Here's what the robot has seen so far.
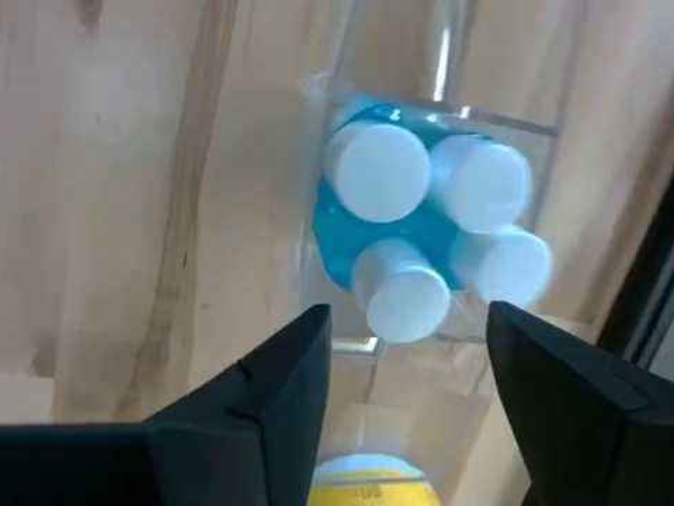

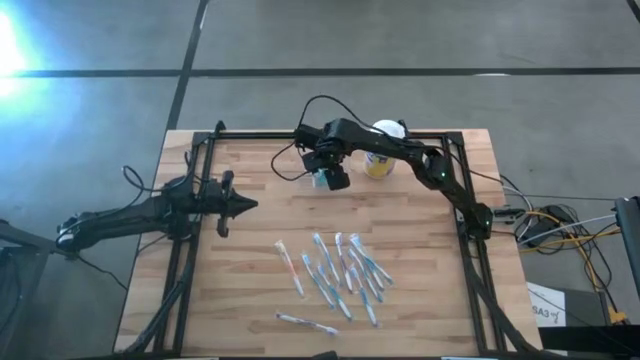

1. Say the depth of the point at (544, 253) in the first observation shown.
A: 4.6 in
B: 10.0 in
A
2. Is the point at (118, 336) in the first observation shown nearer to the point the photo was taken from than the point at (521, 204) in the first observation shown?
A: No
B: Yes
A
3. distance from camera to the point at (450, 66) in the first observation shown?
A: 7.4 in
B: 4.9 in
A
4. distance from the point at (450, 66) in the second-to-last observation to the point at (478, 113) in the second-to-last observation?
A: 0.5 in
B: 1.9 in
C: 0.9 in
C
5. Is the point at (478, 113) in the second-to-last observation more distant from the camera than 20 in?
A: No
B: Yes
A
